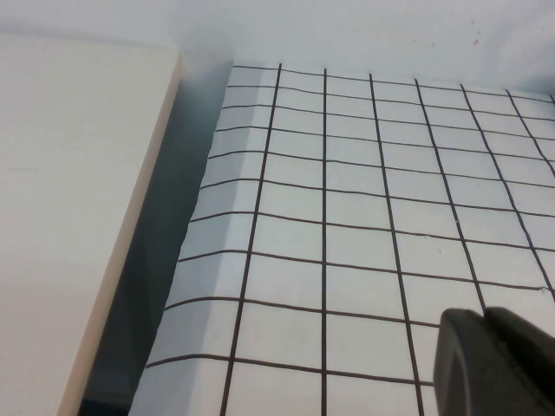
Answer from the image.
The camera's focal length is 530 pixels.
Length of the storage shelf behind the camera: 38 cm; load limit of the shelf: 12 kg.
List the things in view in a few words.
Gridded white surface, pale slab, dark gripper tip

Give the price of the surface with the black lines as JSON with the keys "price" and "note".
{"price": null, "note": "The price can't be told from the photo."}

Depth difference? the point at <396, 161> vs. the point at <509, 286>.
The point at <396, 161> sits 99 millimeters further back.

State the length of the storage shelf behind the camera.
The storage shelf behind the camera is 38 cm long.

Guess how far the cream slab at <70, 209> is from the lens.
It's 376 millimeters away.

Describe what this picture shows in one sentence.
A white surface marked with a grid of black lines lies beside a pale, cream-edged slab, with a dark gripper tip at the lower right.

